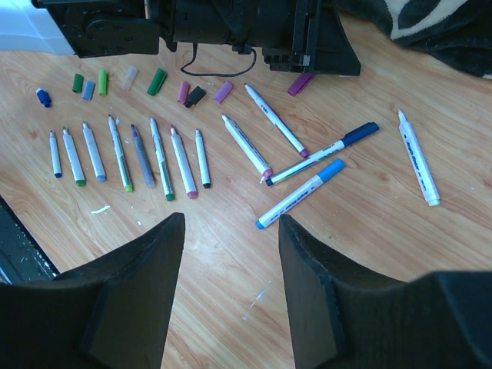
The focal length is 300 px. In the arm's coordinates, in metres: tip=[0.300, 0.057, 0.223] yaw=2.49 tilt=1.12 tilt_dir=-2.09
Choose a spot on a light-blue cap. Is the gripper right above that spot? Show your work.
Light-blue cap: at (337, 165)
Going straight down, the gripper lands at: (288, 239)
Gap right in the image: about 0.060 m
Gap up in the image: about 0.081 m
Image right, in the arm's axes = (cos(yaw), sin(yaw)) = (cos(2.49), sin(2.49)) = (-0.795, 0.606)
Image up, in the arm's axes = (-sin(yaw), cos(yaw)) = (-0.606, -0.795)
Move = gap right * image right + gap up * image up = 0.060 * (-0.795, 0.606) + 0.081 * (-0.606, -0.795) = (-0.097, -0.028) m
New position = tip + move = (0.300, 0.057) + (-0.097, -0.028) = (0.203, 0.029) m
Distance to move = sqrt((-0.097)^2 + (-0.028)^2) = 0.101 m
Lined up (within 0.02 m)? 0.101 >= 0.02, so no
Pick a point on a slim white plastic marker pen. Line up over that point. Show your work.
Slim white plastic marker pen: at (74, 161)
Going straight down, the gripper lands at: (288, 239)
Gap right in the image: about -0.326 m
Gap up in the image: about 0.124 m
Image right, in the arm's axes = (cos(yaw), sin(yaw)) = (cos(2.49), sin(2.49)) = (-0.795, 0.606)
Image up, in the arm's axes = (-sin(yaw), cos(yaw)) = (-0.606, -0.795)
Move = gap right * image right + gap up * image up = -0.326 * (-0.795, 0.606) + 0.124 * (-0.606, -0.795) = (0.184, -0.296) m
New position = tip + move = (0.300, 0.057) + (0.184, -0.296) = (0.484, -0.239) m
Distance to move = sqrt(0.184^2 + (-0.296)^2) = 0.349 m
Lined up before moving (within 0.02 m)? 0.349 >= 0.02, so no
